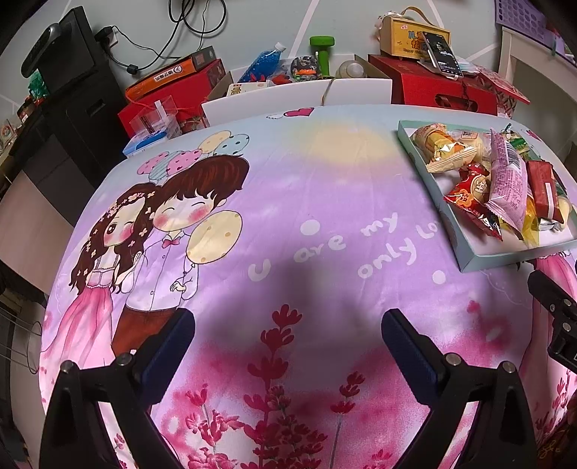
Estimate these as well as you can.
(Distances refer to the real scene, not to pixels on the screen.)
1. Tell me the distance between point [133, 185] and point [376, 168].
15.1 in.
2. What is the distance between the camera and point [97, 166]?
18.0 in.
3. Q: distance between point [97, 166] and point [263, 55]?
21.9 in.
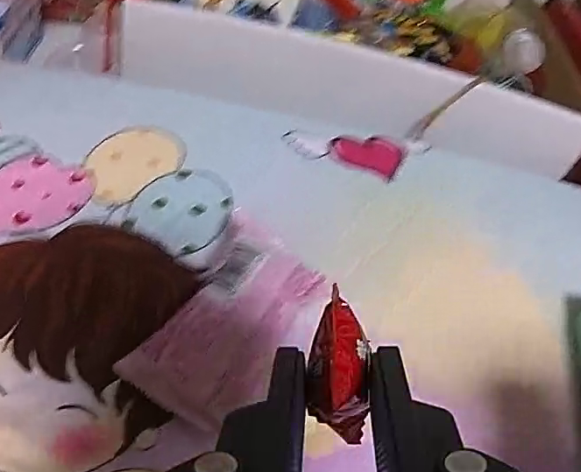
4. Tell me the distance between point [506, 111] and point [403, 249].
6.8 in.
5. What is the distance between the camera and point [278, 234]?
12.2 in.
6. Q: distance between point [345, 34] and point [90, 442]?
16.8 in.
